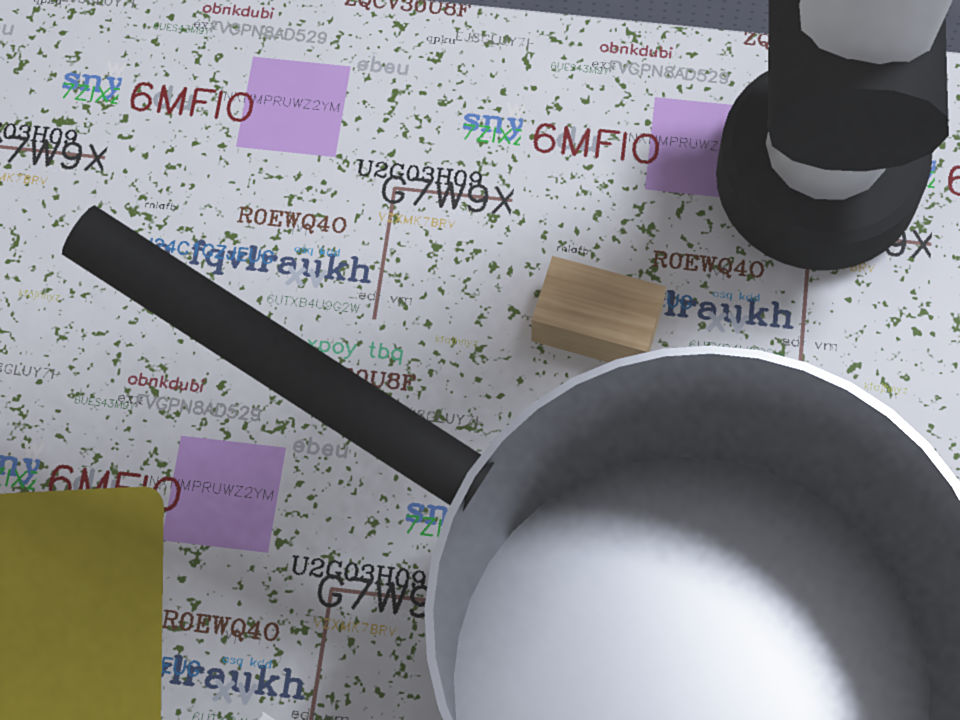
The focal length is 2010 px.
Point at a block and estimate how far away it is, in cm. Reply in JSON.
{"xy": [596, 311], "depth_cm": 83.3}
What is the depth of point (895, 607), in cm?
80.6
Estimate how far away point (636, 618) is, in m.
0.807
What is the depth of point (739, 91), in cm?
89.5
